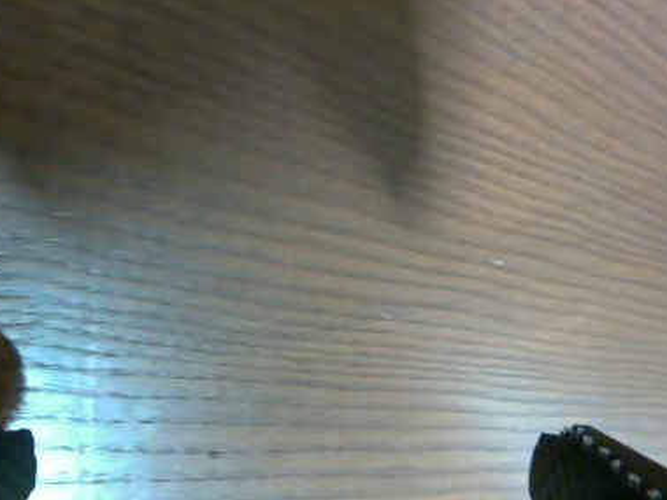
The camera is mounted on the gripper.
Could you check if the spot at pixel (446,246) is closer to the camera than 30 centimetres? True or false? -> true
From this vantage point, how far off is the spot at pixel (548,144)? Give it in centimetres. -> Depth: 15.1 centimetres.
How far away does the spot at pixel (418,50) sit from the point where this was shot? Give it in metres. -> About 0.120 metres.
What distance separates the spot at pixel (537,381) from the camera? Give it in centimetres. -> It's about 18.7 centimetres away.
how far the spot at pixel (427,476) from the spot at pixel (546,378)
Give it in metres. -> My estimate is 0.051 metres.
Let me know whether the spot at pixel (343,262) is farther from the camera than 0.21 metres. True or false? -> false
